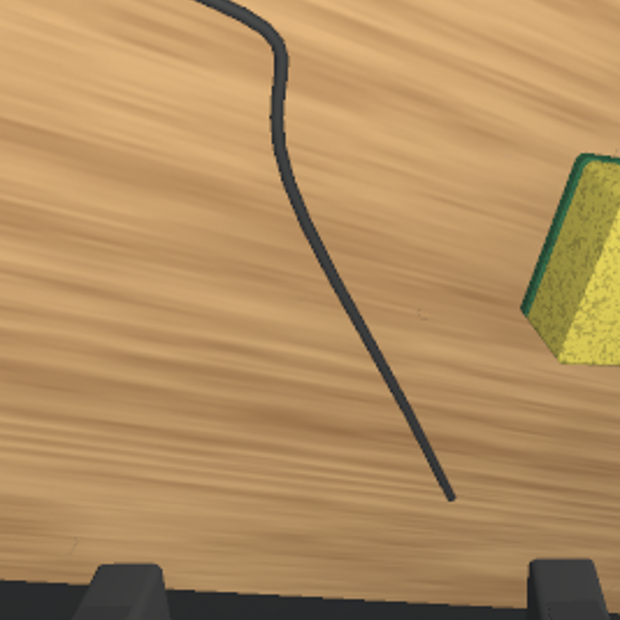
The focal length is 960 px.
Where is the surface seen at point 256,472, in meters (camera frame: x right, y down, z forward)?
(-0.020, 0.064, 0.372)

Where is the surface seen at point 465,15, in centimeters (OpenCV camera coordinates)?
(4.7, -8.8, 29.4)

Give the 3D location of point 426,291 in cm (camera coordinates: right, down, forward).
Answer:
(4.2, -0.6, 34.5)

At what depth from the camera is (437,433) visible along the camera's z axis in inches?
15.12

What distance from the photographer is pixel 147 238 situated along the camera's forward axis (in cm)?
30.9

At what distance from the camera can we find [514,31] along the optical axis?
0.30m

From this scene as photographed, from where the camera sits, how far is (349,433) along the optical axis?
0.37 metres

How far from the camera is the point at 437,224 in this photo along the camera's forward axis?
33.1 centimetres

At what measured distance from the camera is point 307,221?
31.4cm

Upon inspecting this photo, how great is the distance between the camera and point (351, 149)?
1.012 ft

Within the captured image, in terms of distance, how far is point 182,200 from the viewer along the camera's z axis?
30.5 centimetres

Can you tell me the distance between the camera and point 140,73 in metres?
0.28
